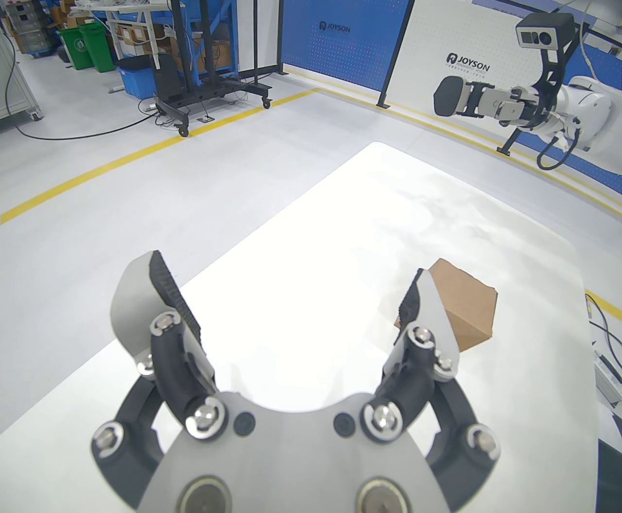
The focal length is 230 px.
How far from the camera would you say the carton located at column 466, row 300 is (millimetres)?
about 276 millimetres
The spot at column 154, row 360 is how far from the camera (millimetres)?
about 69 millimetres
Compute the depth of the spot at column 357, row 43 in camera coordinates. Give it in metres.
about 2.508 metres
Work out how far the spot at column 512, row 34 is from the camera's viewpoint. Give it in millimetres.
about 1718 millimetres
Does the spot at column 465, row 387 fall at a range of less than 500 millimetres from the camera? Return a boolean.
true
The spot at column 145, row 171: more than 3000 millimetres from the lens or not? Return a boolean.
false
